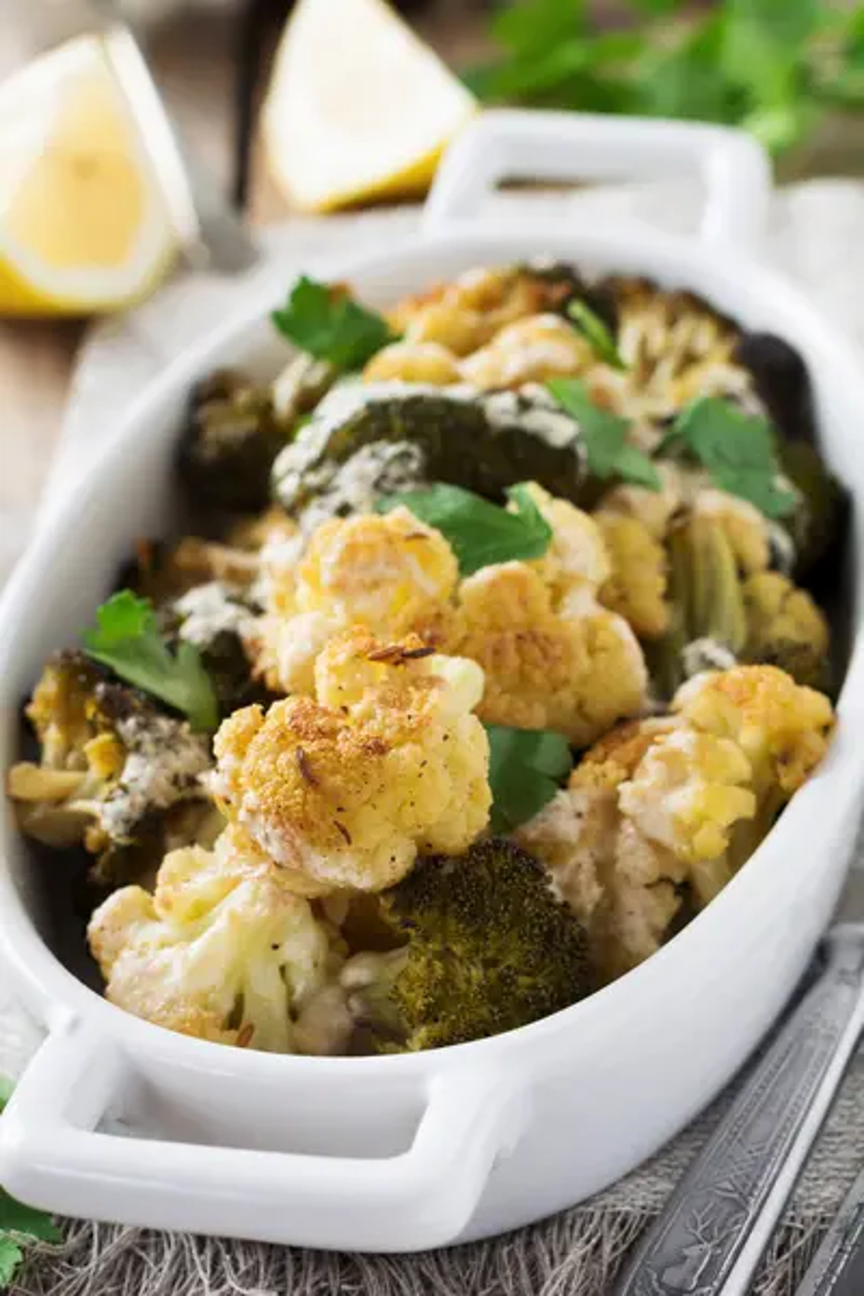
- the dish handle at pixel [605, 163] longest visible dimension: 73 mm.
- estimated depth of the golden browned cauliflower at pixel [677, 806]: 452 mm.
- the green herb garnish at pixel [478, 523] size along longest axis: 32 mm.
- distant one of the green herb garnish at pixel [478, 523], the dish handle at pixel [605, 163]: The dish handle.
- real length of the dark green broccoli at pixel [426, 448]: 58 mm.
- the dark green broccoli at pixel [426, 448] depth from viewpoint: 495 mm.
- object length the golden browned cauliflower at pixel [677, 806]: 55 mm.
